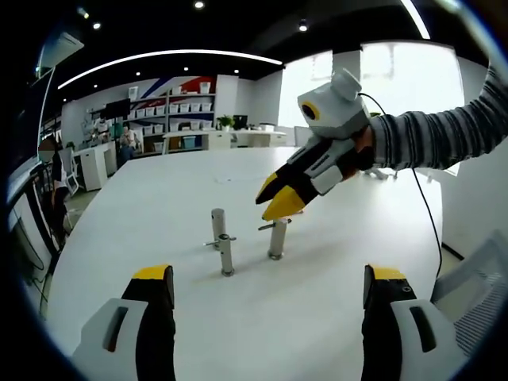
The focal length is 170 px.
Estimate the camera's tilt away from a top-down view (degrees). 67
